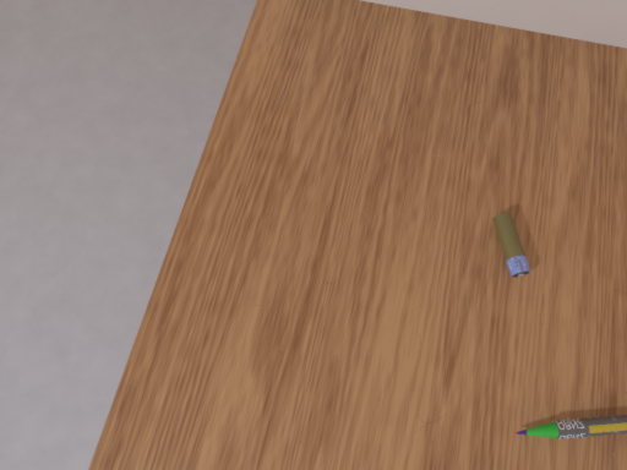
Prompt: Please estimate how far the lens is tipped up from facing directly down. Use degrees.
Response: 21

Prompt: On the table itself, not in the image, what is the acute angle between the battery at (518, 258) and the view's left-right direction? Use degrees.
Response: 80

